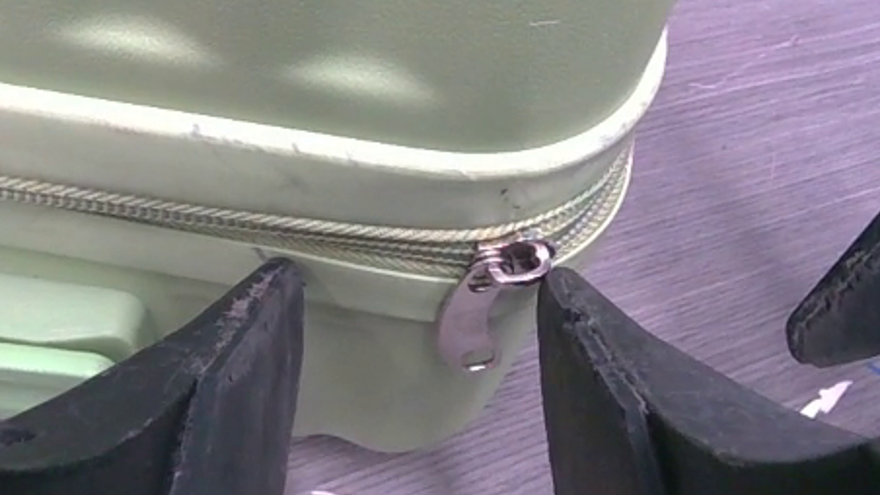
To keep a tool well away from the zip at (491,260), on which side of the luggage at (119,4) should it wait, right or left in the image? Left
If the zip at (491,260) and the luggage at (119,4) swapped places, which way would the luggage at (119,4) have to move across the image, right or left? Right
